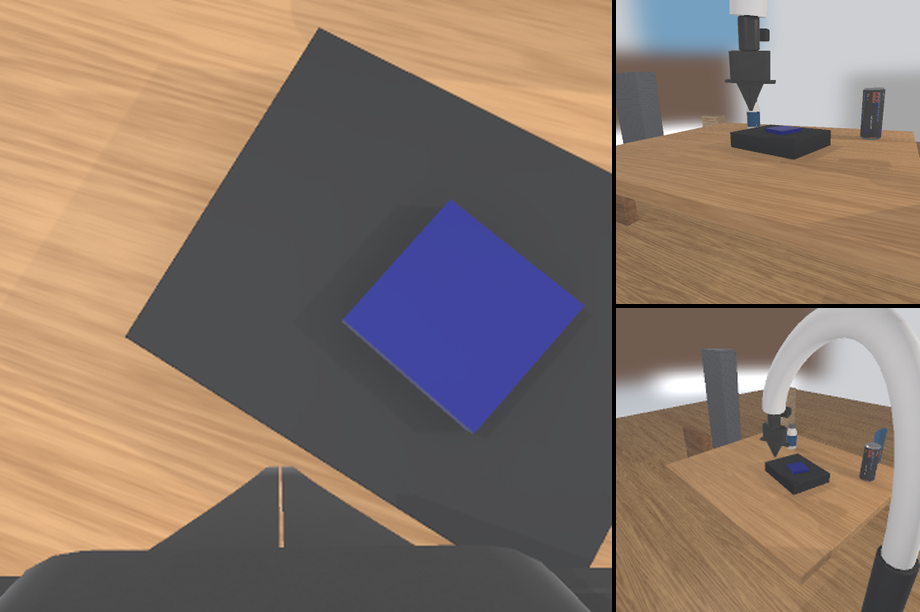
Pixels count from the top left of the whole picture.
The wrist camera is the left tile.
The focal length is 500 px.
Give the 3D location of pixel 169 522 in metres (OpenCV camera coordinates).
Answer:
(-0.063, 0.099, 0.225)

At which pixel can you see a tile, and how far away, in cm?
(463, 315), 19.0 cm

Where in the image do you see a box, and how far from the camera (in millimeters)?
(353, 218), 205 millimeters

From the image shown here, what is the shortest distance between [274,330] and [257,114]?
0.119 m

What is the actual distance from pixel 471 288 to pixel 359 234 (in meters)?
0.047

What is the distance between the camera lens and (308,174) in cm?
20.7

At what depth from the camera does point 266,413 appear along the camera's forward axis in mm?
194

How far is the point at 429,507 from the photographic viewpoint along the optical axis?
19.0cm

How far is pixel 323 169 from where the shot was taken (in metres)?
0.207

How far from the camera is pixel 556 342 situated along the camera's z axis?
19.8cm

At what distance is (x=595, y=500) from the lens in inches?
7.50

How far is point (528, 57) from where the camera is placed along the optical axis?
0.254 meters

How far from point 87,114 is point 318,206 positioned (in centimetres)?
13.9

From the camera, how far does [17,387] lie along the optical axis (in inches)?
9.16

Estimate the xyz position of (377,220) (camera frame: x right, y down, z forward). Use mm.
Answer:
(28, -34, 204)

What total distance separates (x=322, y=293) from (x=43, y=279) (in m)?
0.142
